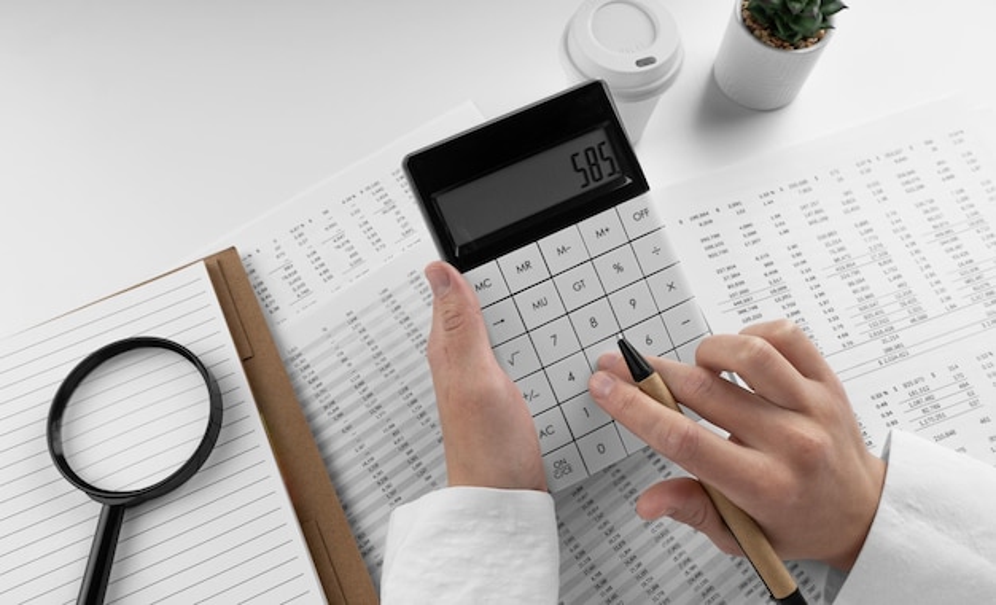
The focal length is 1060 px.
- To pick up the magnifying glass lens, how wide is it across?
- about 0.077 meters
- Measure the width of the calculator from the image.
- about 0.090 meters
- In the real world, how wide is the calculator keypad?
- about 0.110 meters
- What is the real-world size of the calculator at its longest?
- about 0.168 meters
- Next, the distance between the magnifying glass lens seen at (136, 419) and the calculator keypad seen at (584, 325).
- about 0.220 meters
- What would the calculator display seen at (525, 174) measure tip to tip?
- about 0.098 meters
